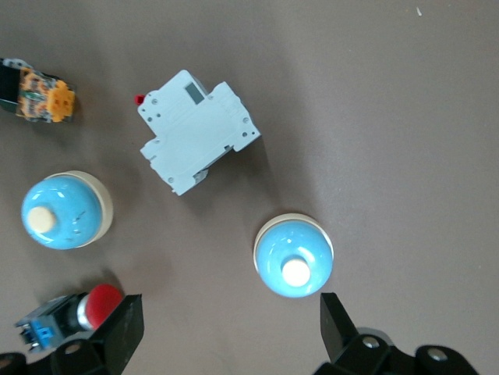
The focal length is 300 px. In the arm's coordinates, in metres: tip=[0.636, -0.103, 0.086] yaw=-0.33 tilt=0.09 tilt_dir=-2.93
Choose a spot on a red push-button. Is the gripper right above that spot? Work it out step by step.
Red push-button: at (89, 308)
Where the gripper would land: (245, 242)
Error right in the picture ≈ -0.121 m
Error up in the picture ≈ -0.044 m
Picture right, in the arm's axes = (cos(yaw), sin(yaw)) = (cos(-0.33), sin(-0.33)) = (0.946, -0.324)
Picture up, in the arm's axes = (-sin(yaw), cos(yaw)) = (0.324, 0.946)
Move = error right × picture right + error up × picture up = -0.121 × (0.946, -0.324) + (-0.044) × (0.324, 0.946) = (-0.129, -0.002) m
Goal = tip + move = (0.636, -0.103) + (-0.129, -0.002) = (0.507, -0.105) m
Distance to move = √((-0.129)² + (-0.002)²) = 0.129 m
Lined up (within 0.02 m)? 0.129 ≥ 0.02, so no
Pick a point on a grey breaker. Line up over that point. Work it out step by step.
Grey breaker: at (199, 130)
Where the gripper would land: (245, 242)
Error right in the picture ≈ -0.027 m
Error up in the picture ≈ 0.092 m
Picture right, in the arm's axes = (cos(yaw), sin(yaw)) = (cos(-0.33), sin(-0.33)) = (0.946, -0.324)
Picture up, in the arm's axes = (-sin(yaw), cos(yaw)) = (0.324, 0.946)
Move = error right × picture right + error up × picture up = -0.027 × (0.946, -0.324) + 0.092 × (0.324, 0.946) = (0.004, 0.096) m
Goal = tip + move = (0.636, -0.103) + (0.004, 0.096) = (0.640, -0.007) m
Distance to move = √(0.004² + 0.096²) = 0.096 m
Lined up already (within 0.02 m)? 0.096 ≥ 0.02, so no
